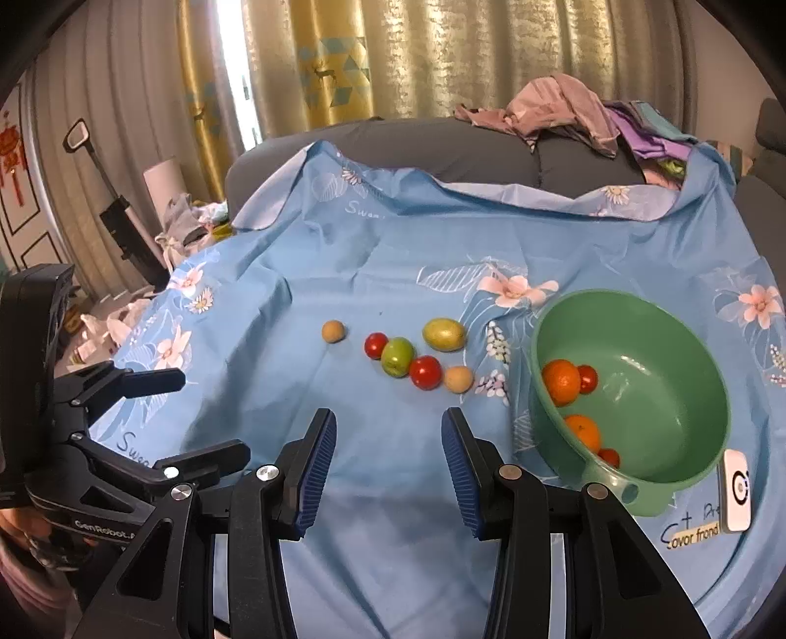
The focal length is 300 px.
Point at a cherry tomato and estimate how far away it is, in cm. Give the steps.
Position in the image: (425, 372)
Opposite edges: (418, 357), (434, 388)
Apparent span = sqrt((434 - 418)^2 + (388 - 357)^2) = 35 px
Actual span: about 3.2 cm
Depth = focal length * actual span / apparent span = 300 * 3.2 / 35 = 27.4 cm
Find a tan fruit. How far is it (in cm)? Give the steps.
Position in the image: (458, 379)
Opposite edges: (444, 377), (473, 382)
Apparent span = sqrt((473 - 444)^2 + (382 - 377)^2) = 29 px
Actual span: about 2.7 cm
Depth = focal length * actual span / apparent span = 300 * 2.7 / 29 = 27.9 cm
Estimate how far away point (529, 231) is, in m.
0.49
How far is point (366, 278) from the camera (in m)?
0.39
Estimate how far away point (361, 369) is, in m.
0.31
